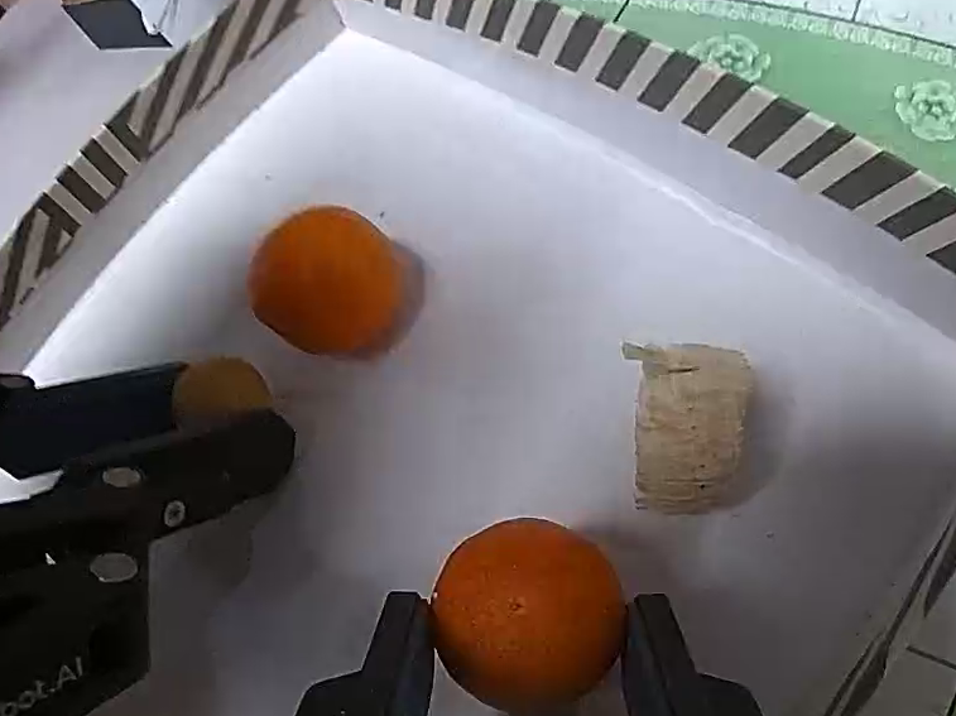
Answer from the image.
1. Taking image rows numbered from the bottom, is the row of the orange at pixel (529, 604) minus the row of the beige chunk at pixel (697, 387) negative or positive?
negative
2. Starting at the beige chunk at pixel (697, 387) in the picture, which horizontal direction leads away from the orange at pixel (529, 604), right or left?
right
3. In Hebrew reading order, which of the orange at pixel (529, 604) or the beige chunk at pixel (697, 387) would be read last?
the orange
